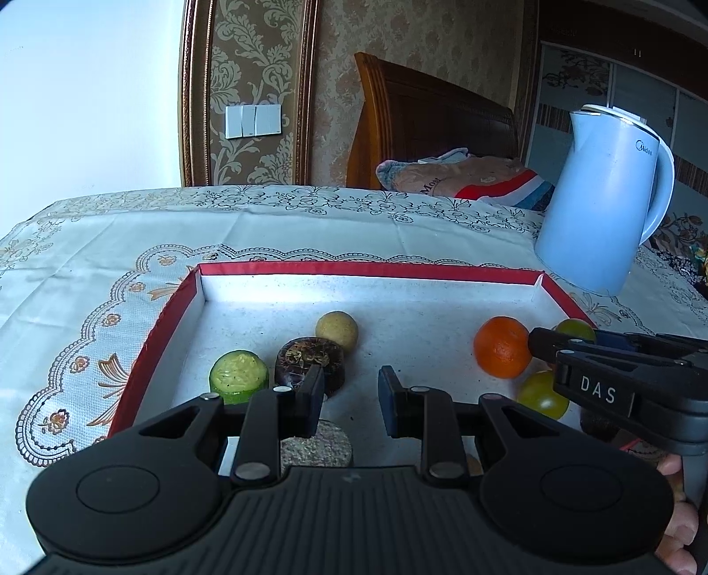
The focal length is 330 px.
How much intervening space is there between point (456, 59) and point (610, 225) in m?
1.620

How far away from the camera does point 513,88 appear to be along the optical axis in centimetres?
205.0

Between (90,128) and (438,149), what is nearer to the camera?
(90,128)

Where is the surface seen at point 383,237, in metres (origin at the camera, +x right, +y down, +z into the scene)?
(0.040, -0.068, 0.391)

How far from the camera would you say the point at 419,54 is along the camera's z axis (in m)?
1.180

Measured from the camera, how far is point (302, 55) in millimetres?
776

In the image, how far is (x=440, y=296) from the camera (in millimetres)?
277

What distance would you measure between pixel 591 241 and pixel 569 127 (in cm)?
342.7

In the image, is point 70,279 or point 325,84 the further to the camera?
point 325,84

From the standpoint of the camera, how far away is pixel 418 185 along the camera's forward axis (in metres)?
0.999

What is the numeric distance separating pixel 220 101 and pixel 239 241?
22.75 inches

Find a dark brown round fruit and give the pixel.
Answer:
(310, 361)

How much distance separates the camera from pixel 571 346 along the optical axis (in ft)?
0.465

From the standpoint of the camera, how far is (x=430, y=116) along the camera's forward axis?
1.259m

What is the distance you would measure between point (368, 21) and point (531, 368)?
49.80 inches

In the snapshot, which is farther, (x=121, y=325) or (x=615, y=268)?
(x=615, y=268)

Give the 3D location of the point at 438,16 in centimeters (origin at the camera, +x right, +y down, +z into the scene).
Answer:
(42.2, -134.0, 113.1)

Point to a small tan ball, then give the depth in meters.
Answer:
[337, 330], 0.208 meters

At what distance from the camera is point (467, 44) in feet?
4.569
